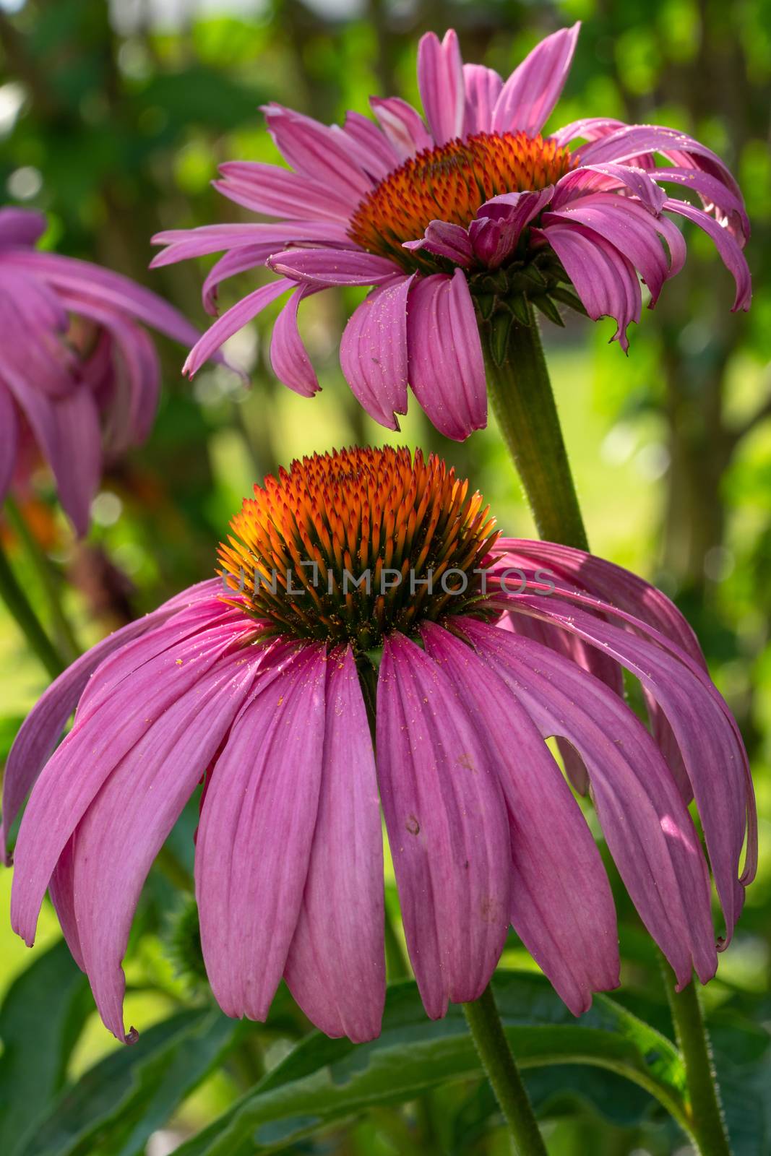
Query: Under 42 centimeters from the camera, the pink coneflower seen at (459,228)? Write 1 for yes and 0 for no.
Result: 1
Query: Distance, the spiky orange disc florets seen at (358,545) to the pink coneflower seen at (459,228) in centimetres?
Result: Looks like 4.8 centimeters.
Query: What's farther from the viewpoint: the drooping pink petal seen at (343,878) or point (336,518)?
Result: I think point (336,518).
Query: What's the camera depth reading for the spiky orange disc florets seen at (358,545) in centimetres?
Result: That's 26.3 centimeters.
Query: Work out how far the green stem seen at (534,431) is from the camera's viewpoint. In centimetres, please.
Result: It's about 26.3 centimeters away.
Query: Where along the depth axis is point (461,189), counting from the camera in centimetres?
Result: Close to 26.6 centimeters.
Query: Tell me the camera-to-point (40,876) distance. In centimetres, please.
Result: Looks like 23.1 centimeters.
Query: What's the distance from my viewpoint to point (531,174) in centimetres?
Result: Approximately 26.5 centimeters.
